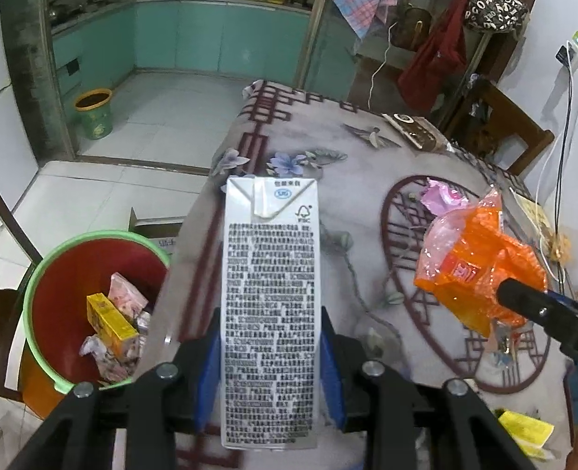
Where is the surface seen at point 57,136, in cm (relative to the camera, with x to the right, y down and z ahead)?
(-132.3, -58.7, 118.8)

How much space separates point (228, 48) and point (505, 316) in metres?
2.613

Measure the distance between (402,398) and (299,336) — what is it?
0.045 metres

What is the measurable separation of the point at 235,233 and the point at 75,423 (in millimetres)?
84

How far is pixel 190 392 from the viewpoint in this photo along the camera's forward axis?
6.8 centimetres

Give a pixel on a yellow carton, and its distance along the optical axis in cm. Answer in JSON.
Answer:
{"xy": [109, 323], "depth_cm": 38.2}

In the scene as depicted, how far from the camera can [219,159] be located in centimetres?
43.4

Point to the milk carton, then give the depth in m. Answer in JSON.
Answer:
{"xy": [268, 314], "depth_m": 0.100}

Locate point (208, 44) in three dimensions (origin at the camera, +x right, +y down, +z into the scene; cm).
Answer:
(-66.1, -165.3, 201.8)

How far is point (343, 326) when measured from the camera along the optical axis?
0.945ft

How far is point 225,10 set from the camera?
1757mm

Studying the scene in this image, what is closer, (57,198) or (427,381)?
(427,381)

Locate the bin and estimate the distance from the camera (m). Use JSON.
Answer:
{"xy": [39, 272], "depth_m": 0.293}

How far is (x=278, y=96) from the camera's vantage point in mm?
572

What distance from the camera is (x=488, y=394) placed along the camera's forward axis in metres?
0.264

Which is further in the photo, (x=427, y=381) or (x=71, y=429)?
(x=427, y=381)

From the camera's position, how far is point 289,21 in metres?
1.856

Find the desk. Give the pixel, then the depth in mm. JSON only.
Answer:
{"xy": [366, 211], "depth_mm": 408}

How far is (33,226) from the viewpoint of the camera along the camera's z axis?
1.001 m

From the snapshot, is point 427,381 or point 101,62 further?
point 101,62

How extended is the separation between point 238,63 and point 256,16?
1.578 ft
